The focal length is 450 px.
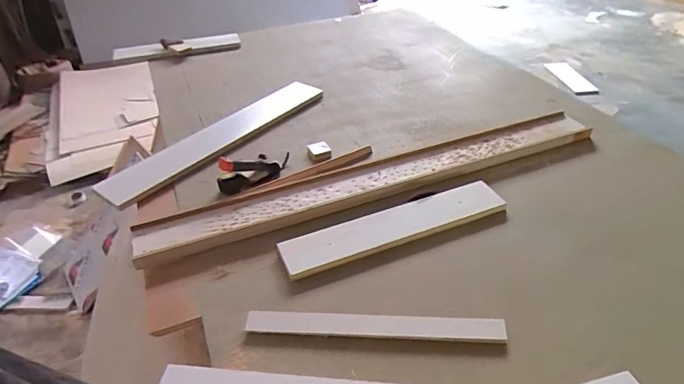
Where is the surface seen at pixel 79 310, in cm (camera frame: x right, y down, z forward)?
(-101.6, 45.8, 174.1)

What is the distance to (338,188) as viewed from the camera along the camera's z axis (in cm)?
102.6

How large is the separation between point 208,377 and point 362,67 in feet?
3.945

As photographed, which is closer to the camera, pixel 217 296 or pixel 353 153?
pixel 217 296

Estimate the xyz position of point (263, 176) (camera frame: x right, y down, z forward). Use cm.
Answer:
(-19.3, -3.7, 110.4)

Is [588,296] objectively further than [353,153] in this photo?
No

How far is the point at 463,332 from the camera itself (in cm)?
74.3

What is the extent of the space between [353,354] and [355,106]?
2.688 ft

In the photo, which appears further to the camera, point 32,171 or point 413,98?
point 32,171

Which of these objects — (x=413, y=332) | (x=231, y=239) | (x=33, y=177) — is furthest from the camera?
(x=33, y=177)

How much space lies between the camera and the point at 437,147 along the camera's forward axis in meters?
1.139

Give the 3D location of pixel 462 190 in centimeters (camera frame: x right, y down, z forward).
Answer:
(27.1, -0.4, 101.3)

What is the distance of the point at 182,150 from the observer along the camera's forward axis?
1198 mm

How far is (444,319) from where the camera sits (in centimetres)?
76.2

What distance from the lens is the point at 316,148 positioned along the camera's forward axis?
117.6cm

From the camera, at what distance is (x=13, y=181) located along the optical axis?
2.343 metres

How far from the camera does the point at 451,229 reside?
94.2 cm

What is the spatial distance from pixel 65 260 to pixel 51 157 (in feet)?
2.746

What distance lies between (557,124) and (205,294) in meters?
0.982

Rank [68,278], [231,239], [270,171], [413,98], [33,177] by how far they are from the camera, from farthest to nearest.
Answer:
1. [33,177]
2. [68,278]
3. [413,98]
4. [270,171]
5. [231,239]

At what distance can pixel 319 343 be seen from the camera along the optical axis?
74.4cm

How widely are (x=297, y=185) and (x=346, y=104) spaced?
1.374 ft

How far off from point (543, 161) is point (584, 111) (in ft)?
0.955
